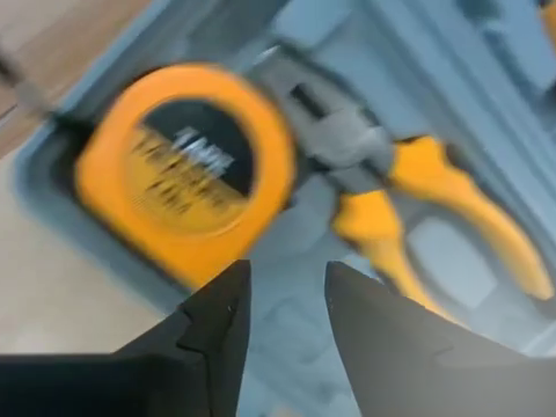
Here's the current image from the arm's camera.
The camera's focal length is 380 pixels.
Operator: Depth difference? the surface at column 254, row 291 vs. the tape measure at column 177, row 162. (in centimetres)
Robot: 3.8 cm
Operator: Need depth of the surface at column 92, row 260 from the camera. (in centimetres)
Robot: 14.0 cm
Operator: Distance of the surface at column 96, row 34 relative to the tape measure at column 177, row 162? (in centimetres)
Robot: 5.9 cm
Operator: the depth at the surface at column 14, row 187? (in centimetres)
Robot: 13.0 cm
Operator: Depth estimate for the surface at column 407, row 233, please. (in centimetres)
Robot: 14.6 cm
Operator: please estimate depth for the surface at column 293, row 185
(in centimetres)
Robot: 13.2 cm
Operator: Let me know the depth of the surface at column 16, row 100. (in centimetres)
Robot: 12.5 cm
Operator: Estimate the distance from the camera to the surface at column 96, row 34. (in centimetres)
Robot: 12.5 cm
